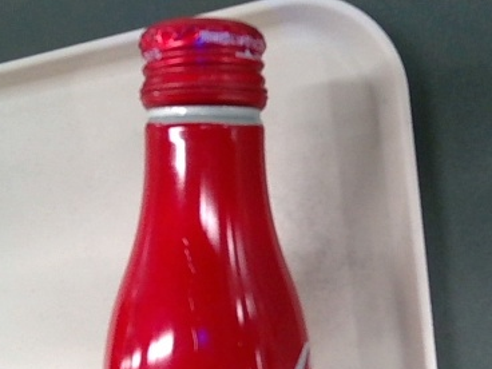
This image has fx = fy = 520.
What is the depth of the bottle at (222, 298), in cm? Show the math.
Physical size: about 4.1 cm
Opposite edges: (118, 298), (296, 298)
Size in the image = 296 - 118 = 178 px
Depth = focal length * physical size / size in the image = 520 * 4.1 / 178 = 12.0 cm
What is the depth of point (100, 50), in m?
0.199
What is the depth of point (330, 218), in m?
0.187
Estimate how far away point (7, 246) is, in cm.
22.2
